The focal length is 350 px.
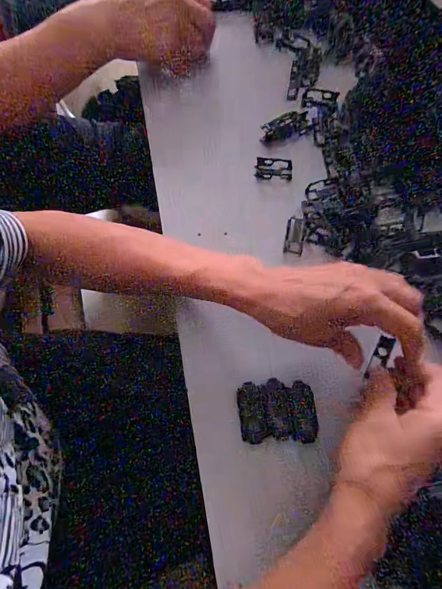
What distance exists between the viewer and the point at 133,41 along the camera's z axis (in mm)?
376

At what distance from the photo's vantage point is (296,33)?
432 mm

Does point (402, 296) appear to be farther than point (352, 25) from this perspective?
No

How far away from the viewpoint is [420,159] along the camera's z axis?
36.9cm

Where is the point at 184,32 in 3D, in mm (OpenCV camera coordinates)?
(-39, -283, 374)

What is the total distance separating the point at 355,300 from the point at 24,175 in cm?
52.6

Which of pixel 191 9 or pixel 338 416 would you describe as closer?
pixel 338 416

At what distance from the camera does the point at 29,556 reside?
0.960ft

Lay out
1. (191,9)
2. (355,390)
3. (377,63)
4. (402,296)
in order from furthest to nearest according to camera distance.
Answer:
(377,63) → (191,9) → (355,390) → (402,296)

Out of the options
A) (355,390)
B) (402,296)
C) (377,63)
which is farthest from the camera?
(377,63)

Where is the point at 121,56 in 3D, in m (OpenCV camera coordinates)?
(-0.113, -0.271, 0.395)

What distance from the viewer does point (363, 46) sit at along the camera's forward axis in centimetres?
40.9

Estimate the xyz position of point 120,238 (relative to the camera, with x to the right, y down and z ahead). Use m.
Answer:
(-0.085, -0.047, 0.293)

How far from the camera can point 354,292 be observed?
24.2 cm

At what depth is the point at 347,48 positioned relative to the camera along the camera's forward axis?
0.416 m

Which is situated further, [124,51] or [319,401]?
[124,51]

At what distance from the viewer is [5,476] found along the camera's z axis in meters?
0.247

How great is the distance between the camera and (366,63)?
406 mm

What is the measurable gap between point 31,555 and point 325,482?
258 mm

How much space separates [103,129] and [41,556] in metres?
0.509

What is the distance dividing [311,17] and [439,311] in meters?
0.377

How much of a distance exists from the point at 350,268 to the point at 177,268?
13.3 cm

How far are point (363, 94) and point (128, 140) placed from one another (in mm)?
325
